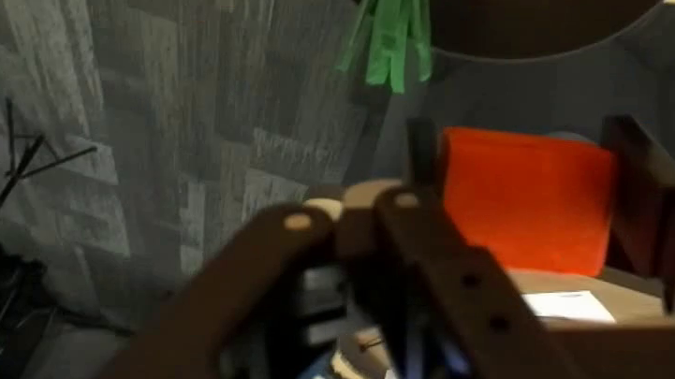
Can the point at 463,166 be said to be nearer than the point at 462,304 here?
No

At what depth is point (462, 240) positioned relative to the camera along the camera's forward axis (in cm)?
10.6

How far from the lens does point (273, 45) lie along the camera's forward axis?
166.6 centimetres

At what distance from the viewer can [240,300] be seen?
0.100 m

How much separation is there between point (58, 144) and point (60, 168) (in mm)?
166

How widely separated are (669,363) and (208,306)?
62 millimetres

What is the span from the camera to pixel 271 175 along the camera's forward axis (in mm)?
2157

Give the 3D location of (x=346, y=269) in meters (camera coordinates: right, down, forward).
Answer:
(0.002, 0.013, 0.118)

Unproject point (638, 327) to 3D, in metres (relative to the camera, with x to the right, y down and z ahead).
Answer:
(0.042, 0.019, 0.092)

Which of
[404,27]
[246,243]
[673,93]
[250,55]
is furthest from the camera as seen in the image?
[250,55]

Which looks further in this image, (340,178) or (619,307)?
(340,178)

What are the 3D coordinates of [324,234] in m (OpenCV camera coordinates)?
(-0.002, 0.007, 0.116)

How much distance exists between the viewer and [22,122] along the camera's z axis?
2.384m

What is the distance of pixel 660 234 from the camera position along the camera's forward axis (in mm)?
132

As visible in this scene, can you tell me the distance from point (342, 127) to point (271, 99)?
0.199 m

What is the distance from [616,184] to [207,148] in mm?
2053

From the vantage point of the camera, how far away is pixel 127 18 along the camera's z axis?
1.764 m

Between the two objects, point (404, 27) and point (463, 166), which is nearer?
point (463, 166)

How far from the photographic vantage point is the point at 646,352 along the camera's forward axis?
0.288ft

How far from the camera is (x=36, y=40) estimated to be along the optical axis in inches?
77.70

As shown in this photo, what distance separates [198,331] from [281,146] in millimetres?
1922

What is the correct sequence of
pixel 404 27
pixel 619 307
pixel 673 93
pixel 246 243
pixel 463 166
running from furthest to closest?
pixel 673 93 > pixel 619 307 > pixel 404 27 > pixel 463 166 > pixel 246 243

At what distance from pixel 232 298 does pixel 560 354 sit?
46mm
